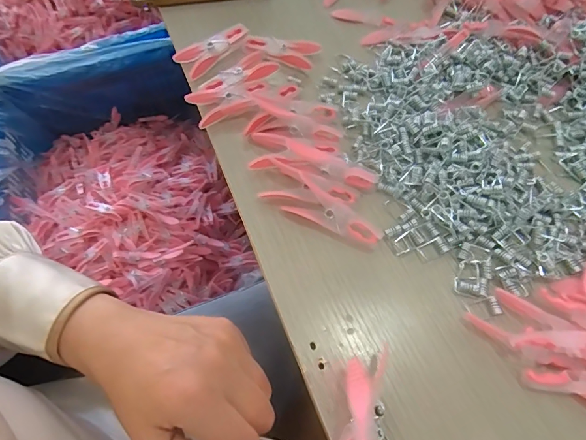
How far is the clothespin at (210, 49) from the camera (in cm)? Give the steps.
Edges: (181, 65), (248, 30)
Actual span ≈ 7.6 cm
Apparent span = sqrt((248 - 181)^2 + (65 - 30)^2) = 76 px
Focal length ≈ 390 px
Distance = focal length * actual span / apparent span = 390 * 7.6 / 76 = 39.0 cm
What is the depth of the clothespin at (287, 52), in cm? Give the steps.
Edges: (245, 43), (319, 51)
Actual span ≈ 7.7 cm
Apparent span = sqrt((319 - 245)^2 + (51 - 43)^2) = 74 px
Distance = focal length * actual span / apparent span = 390 * 7.7 / 74 = 40.6 cm
